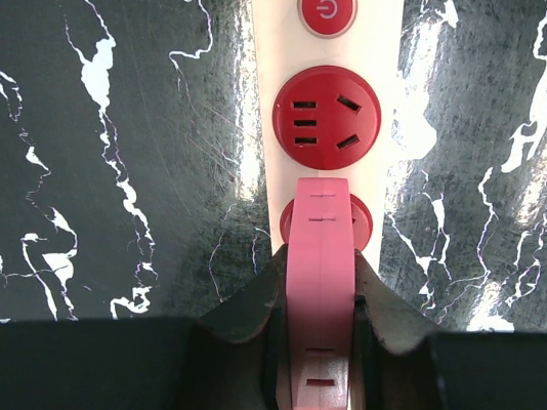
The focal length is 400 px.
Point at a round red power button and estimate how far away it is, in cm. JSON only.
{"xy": [328, 1], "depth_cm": 11.6}
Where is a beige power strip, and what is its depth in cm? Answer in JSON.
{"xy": [289, 48], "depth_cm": 12.4}
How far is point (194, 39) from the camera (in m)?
0.149
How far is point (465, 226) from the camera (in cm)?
19.6
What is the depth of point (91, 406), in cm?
3.0
